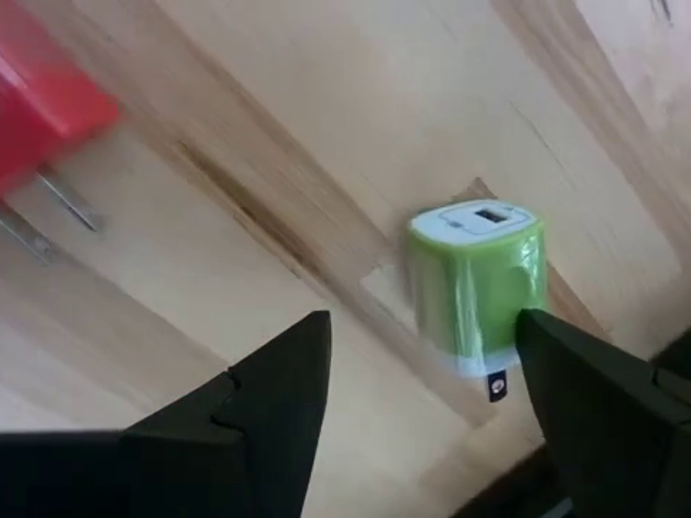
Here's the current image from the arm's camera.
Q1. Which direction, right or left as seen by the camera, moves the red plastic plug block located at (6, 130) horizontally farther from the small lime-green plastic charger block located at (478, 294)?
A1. Left.

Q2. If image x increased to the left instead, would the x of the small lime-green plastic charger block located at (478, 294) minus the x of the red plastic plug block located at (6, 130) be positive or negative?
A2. Negative.

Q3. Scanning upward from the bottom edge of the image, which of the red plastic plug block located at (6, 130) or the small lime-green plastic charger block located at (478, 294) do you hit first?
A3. The small lime-green plastic charger block.

